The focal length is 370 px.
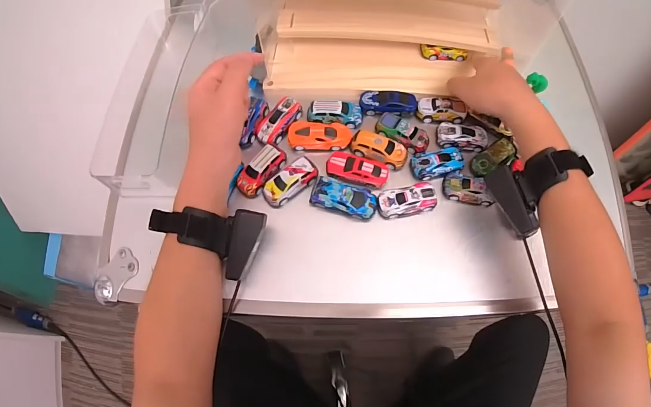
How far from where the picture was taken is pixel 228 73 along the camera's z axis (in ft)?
1.094

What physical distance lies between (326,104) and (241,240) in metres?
0.186

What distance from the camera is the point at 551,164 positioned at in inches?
11.05

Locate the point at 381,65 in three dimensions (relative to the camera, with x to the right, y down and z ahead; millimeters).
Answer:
(70, -183, 452)

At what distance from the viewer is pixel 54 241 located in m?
0.938

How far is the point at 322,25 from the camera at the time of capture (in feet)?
1.414

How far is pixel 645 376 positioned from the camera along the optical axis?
0.599 ft

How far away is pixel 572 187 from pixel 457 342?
2.857 ft

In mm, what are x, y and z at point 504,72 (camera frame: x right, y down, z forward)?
(190, -145, 341)

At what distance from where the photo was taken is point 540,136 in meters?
0.294

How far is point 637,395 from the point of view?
6.97 inches

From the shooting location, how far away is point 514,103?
0.312 meters

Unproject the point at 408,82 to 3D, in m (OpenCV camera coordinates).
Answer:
(0.104, -0.156, 0.441)

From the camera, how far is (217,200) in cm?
34.8

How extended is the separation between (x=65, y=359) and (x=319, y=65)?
4.389 feet

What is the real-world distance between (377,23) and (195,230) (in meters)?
0.334

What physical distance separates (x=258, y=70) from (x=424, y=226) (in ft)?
0.940
